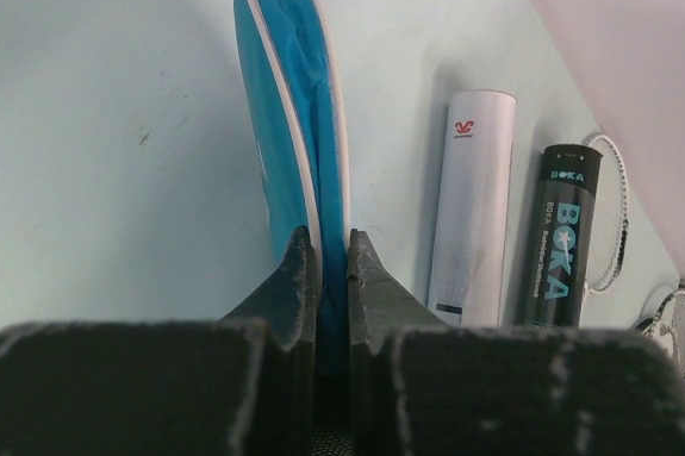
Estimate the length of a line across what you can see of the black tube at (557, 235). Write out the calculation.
Real size ≈ 6.6 cm
Edges: (530, 232), (589, 239)
Apparent size = √((589 − 530)² + (239 − 232)²) = 59 px
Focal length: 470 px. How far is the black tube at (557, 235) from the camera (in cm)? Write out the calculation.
Distance from the camera = focal length × real size / apparent size = 470 × 6.6 / 59 = 52.6 cm
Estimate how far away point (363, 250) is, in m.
0.124
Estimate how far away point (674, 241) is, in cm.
85.9
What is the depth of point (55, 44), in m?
0.268
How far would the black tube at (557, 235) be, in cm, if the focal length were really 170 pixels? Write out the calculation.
Distance from the camera = focal length × real size / apparent size = 170 × 6.6 / 59 = 19.0 cm
